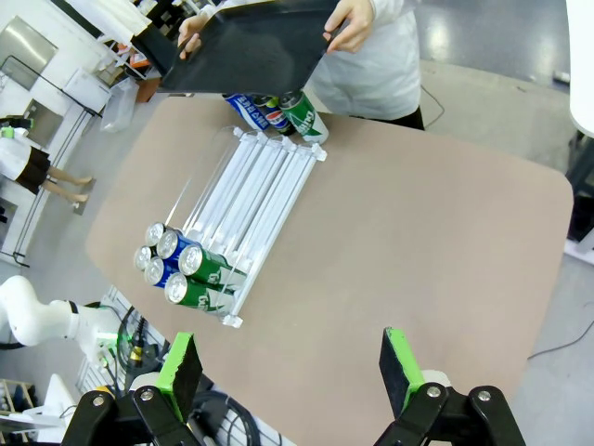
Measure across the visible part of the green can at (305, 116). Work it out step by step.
Real size ≈ 4.7 cm
Edges: (294, 125), (314, 110)
Size in pixels = √((314 − 294)² + (125 − 110)²) = 25 px
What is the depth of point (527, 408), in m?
0.986
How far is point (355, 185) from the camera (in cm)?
60.7
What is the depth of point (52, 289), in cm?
272.4
